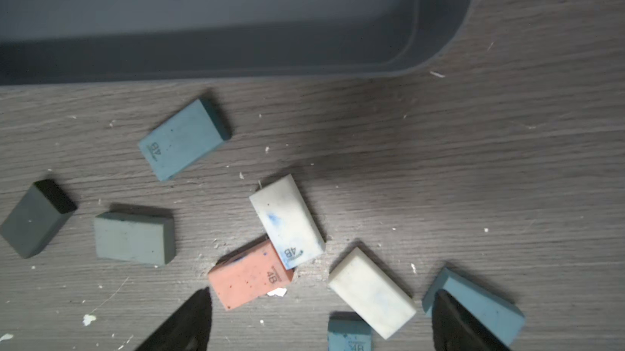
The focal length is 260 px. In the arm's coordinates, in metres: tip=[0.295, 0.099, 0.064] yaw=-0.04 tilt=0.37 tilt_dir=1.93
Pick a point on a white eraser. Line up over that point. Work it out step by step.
White eraser: at (360, 282)
Spot straight below the gripper: (341, 238)
Error right in the picture ≈ 0.011 m
Error up in the picture ≈ -0.020 m
Picture right, in the arm's axes = (cos(yaw), sin(yaw)) = (cos(-0.04), sin(-0.04)) = (0.999, -0.040)
Picture up, in the arm's axes = (-sin(yaw), cos(yaw)) = (0.040, 0.999)
Move = error right × picture right + error up × picture up = 0.011 × (0.999, -0.040) + (-0.020) × (0.040, 0.999) = (0.010, -0.020) m
Target = tip + move = (0.295, 0.099) + (0.010, -0.020) = (0.305, 0.079) m
Distance to move = √(0.010² + (-0.020)²) = 0.022 m
Lined up to begin with (within 0.02 m)? 0.022 ≥ 0.02, so no
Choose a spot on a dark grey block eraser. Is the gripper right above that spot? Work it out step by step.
Dark grey block eraser: at (46, 208)
Spot straight below the gripper: (341, 238)
Error right in the picture ≈ -0.183 m
Error up in the picture ≈ 0.010 m
Picture right, in the arm's axes = (cos(yaw), sin(yaw)) = (cos(-0.04), sin(-0.04)) = (0.999, -0.040)
Picture up, in the arm's axes = (-sin(yaw), cos(yaw)) = (0.040, 0.999)
Move = error right × picture right + error up × picture up = -0.183 × (0.999, -0.040) + 0.010 × (0.040, 0.999) = (-0.182, 0.017) m
Target = tip + move = (0.295, 0.099) + (-0.182, 0.017) = (0.113, 0.116) m
Distance to move = √((-0.182)² + 0.017²) = 0.183 m
Lined up (within 0.02 m)? 0.183 ≥ 0.02, so no
